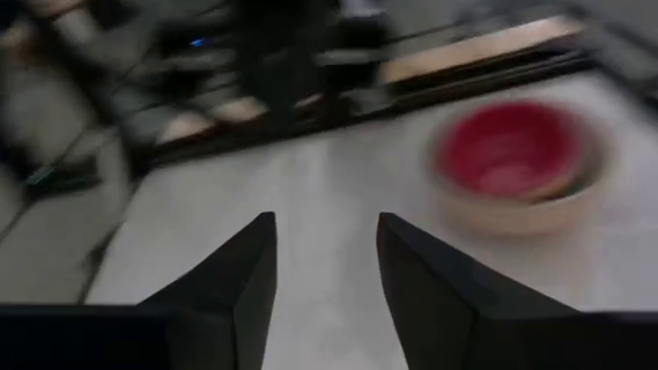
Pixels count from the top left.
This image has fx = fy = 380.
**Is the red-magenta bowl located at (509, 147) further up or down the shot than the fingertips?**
up

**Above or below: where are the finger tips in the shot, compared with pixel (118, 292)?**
above

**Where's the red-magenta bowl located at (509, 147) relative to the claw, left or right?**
right

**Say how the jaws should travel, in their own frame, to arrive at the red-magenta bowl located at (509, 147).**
0.214 m right; 0.063 m down; 0.268 m forward

